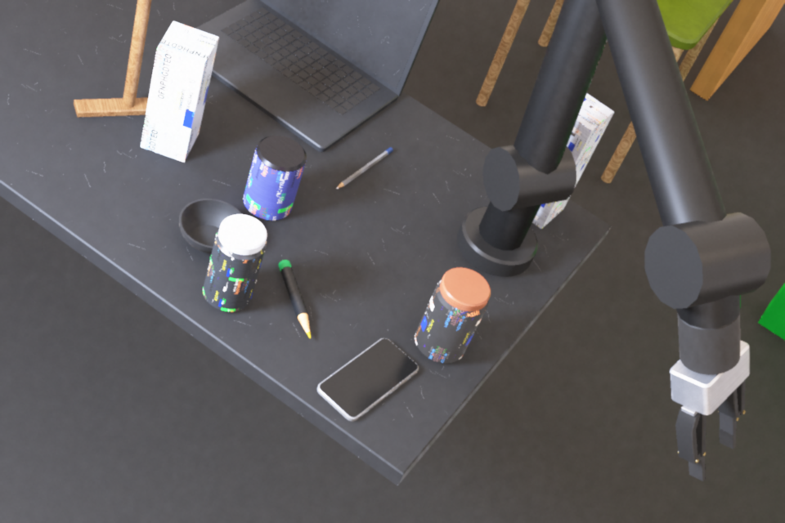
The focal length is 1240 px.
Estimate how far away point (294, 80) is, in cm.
205.5
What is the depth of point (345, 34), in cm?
211.0
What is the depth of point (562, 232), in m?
1.999
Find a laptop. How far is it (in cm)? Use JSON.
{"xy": [320, 60], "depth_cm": 211.0}
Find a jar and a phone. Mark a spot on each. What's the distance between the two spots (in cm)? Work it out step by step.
Jar: pixel (453, 315), depth ~ 166.5 cm
Phone: pixel (367, 379), depth ~ 167.7 cm
Difference across the image ~ 14.5 cm
Depth difference = 167.7 - 166.5 = 1.2 cm
Total distance = sqrt(difference across the image**2 + depth difference**2) = sqrt(14.5**2 + 1.2**2) = 14.5 cm
